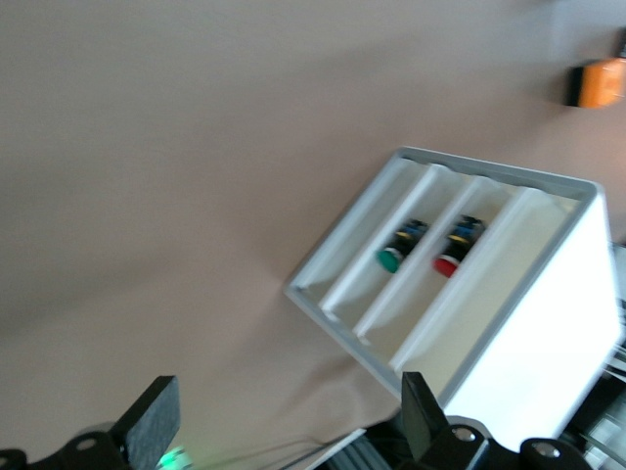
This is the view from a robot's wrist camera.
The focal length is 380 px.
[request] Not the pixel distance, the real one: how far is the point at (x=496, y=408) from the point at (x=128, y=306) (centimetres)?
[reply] 43.6 centimetres
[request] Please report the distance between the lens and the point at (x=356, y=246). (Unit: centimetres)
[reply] Roughly 55.3 centimetres.
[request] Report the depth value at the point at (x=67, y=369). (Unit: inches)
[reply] The camera is 17.3 inches from the point at (x=67, y=369).
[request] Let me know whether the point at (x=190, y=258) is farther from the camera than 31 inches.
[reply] nope
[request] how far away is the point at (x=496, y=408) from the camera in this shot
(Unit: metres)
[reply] About 0.412 metres from the camera.
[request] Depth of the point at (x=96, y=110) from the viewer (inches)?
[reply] 14.4 inches, roughly.
